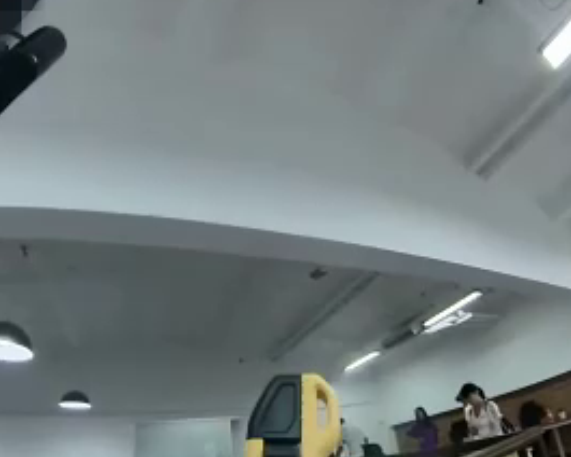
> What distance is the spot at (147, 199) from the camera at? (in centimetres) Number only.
141.3
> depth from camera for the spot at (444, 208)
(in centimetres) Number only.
251.2
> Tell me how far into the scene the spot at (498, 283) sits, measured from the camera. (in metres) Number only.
2.437
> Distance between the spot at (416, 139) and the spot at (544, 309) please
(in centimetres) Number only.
422.3
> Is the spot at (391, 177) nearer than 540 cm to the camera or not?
yes
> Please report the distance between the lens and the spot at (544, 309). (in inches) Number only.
187.3
